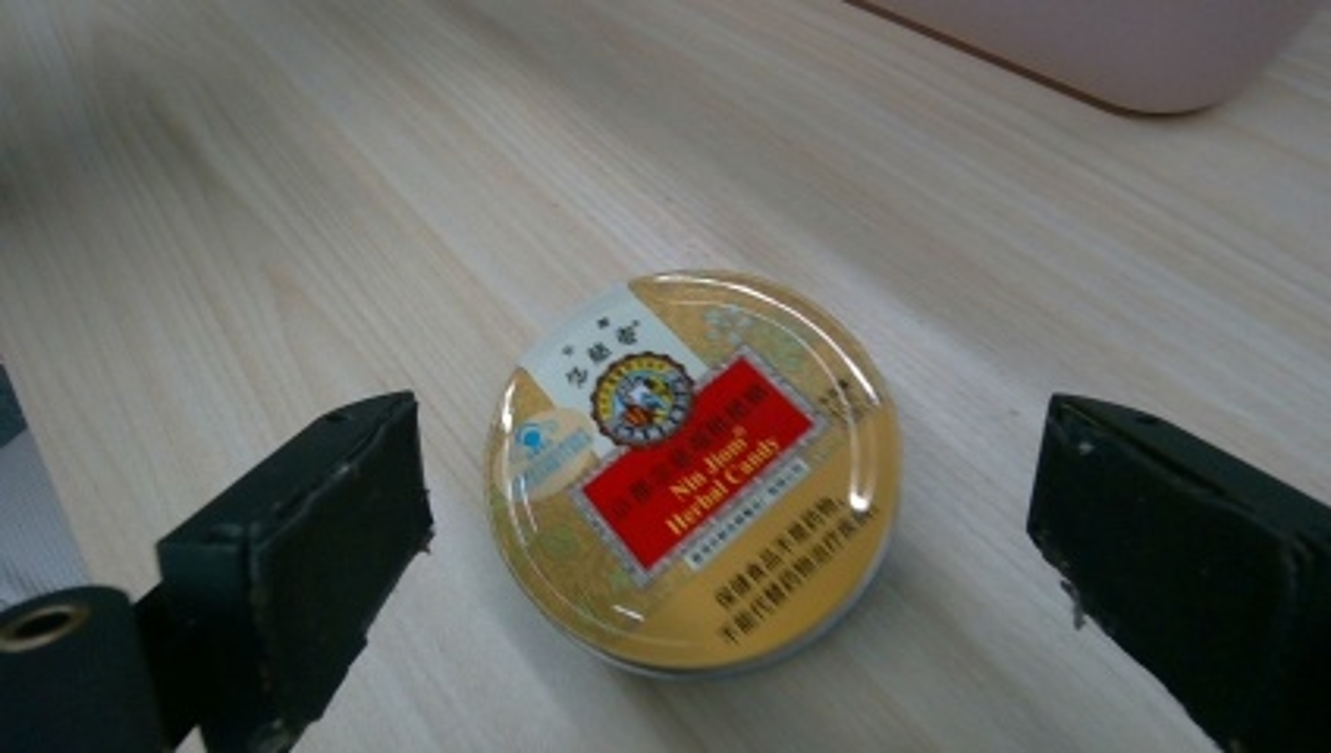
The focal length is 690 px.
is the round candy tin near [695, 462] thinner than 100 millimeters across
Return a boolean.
true
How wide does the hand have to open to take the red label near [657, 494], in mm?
around 14 millimeters
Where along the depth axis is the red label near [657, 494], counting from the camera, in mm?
around 112 millimeters
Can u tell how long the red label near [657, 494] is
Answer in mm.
around 36 millimeters
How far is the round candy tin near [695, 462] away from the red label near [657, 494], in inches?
around 0.3 inches
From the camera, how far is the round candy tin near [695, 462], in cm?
around 11.3 centimeters
